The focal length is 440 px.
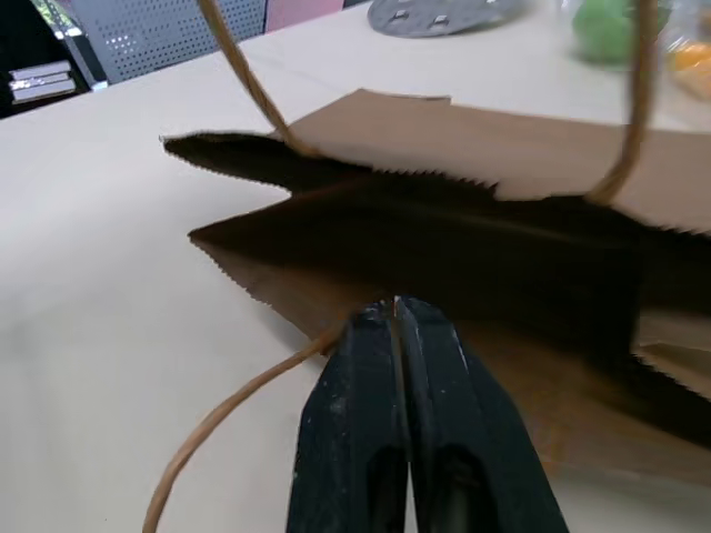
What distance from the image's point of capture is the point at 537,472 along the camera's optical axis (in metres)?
0.059

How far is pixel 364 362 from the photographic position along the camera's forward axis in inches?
2.75

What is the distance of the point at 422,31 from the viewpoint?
562 mm

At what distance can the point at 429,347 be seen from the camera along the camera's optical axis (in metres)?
0.074

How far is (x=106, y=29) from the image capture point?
0.939m

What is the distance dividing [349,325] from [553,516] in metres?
0.041

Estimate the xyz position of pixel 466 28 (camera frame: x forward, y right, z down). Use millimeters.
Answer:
(551, 150, -303)

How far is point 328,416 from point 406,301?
0.108ft

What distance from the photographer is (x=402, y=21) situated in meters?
0.597

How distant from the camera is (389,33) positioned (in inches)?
22.67

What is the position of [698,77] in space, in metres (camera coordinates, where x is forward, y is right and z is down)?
(0.341, 0.277, -0.149)

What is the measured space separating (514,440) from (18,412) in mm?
231

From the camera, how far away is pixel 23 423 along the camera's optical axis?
0.648 ft

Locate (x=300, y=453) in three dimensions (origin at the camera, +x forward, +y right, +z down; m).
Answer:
(0.064, -0.007, 0.028)

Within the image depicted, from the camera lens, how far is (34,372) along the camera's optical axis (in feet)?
0.717
